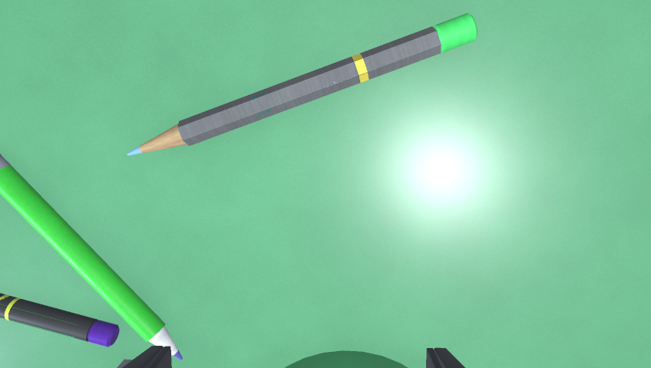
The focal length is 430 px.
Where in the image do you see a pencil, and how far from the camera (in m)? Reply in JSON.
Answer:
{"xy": [316, 83], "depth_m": 0.158}

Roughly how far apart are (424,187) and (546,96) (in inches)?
2.30

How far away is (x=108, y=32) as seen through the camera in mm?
166

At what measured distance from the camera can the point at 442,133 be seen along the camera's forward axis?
0.169 metres

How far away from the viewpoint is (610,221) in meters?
0.173

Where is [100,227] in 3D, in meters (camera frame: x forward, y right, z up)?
(0.179, -0.094, -0.018)

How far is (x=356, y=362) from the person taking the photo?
0.580 ft

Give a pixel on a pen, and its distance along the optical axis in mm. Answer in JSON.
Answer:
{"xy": [83, 257], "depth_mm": 172}

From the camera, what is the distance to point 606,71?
164 millimetres

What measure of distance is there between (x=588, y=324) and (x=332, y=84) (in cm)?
14.7

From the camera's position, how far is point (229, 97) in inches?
6.65

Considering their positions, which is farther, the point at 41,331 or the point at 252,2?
the point at 41,331

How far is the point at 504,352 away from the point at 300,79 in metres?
0.143

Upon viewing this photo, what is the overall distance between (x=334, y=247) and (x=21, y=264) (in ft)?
0.438

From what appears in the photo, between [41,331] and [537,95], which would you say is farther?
[41,331]

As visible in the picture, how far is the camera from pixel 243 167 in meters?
0.173

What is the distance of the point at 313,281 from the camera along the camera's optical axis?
18.0 cm

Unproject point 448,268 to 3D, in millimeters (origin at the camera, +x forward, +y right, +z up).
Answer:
(178, 51, -35)
